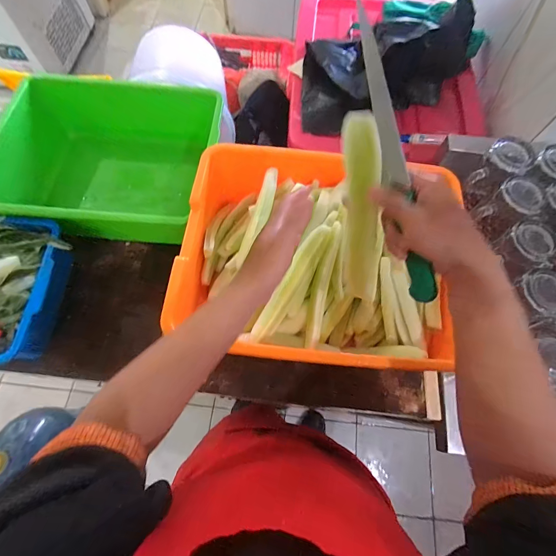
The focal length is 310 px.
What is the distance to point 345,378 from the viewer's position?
1.829 feet

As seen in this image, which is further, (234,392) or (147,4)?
(147,4)

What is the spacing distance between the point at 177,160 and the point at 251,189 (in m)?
0.243

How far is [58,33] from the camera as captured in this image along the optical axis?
5.998ft

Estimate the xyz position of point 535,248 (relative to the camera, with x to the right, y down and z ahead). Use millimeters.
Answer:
(415, -47, 495)

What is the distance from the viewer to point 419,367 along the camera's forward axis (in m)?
0.401

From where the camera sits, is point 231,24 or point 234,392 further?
point 231,24

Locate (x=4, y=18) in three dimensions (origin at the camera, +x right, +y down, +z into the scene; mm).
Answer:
(-1365, -1293, 1584)

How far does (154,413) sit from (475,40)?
3.647 feet

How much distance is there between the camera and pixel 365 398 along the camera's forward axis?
0.545 metres

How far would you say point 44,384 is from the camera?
144.5 cm

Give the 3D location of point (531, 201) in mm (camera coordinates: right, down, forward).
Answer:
(440, -133, 534)

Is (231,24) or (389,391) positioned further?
(231,24)

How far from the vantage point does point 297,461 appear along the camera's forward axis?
1.273 feet

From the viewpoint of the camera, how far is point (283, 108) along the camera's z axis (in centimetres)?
83.3

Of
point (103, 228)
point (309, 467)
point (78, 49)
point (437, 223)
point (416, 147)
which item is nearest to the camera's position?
point (437, 223)

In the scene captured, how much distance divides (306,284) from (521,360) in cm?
28.4

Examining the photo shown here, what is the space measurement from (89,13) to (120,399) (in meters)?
2.739

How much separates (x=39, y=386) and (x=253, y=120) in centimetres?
147.9

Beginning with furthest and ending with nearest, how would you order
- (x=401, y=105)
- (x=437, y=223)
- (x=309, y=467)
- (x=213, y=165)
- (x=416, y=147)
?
1. (x=401, y=105)
2. (x=416, y=147)
3. (x=213, y=165)
4. (x=309, y=467)
5. (x=437, y=223)

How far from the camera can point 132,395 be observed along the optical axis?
1.043 ft

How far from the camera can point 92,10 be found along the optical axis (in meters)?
2.089

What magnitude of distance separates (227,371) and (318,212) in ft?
1.037
